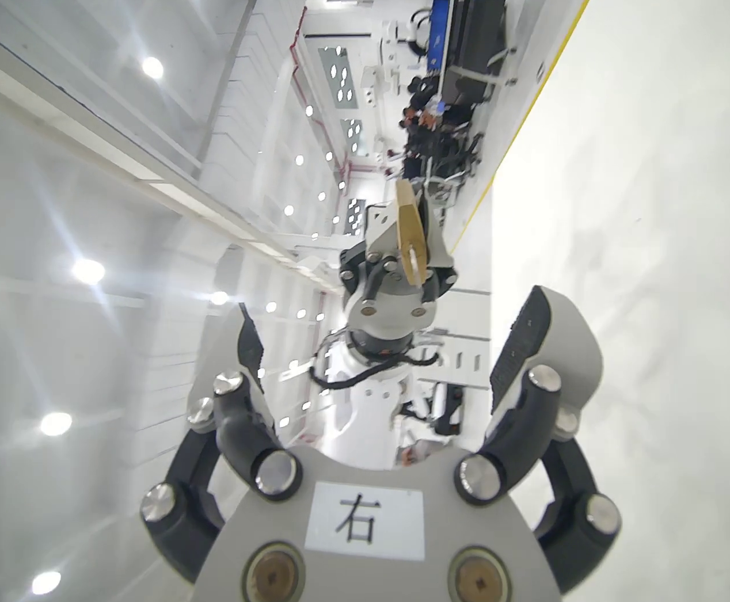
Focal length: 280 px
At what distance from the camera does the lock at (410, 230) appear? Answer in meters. 0.14 metres or so.
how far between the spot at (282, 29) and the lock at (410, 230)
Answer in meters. Roughly 5.75 metres.
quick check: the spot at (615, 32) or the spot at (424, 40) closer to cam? The spot at (615, 32).
